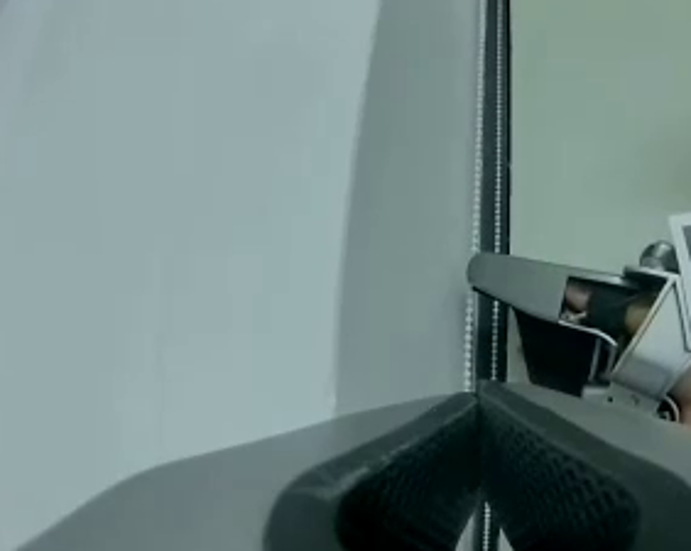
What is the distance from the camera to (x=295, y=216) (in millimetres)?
159

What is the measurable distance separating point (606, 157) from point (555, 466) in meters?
0.28

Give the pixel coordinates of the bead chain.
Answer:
[498, 91]

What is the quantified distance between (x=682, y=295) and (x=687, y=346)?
27mm

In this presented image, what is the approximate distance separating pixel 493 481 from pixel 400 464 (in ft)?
0.14

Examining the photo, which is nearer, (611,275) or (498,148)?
(611,275)

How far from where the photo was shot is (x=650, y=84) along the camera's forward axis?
219 millimetres

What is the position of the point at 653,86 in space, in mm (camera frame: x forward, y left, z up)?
(218, -259, 162)

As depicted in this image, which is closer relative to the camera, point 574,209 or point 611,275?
point 611,275

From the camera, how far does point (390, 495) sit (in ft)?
0.24

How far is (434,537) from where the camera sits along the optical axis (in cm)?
8.8

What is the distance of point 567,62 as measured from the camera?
0.851ft

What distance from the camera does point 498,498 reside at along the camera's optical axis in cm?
9.6

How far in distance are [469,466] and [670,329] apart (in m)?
0.13

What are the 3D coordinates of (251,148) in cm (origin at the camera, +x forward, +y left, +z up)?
(16.8, 4.5, 5.6)

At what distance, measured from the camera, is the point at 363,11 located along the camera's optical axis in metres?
0.15

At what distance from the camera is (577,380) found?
0.21m

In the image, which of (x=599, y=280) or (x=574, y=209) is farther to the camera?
(x=574, y=209)
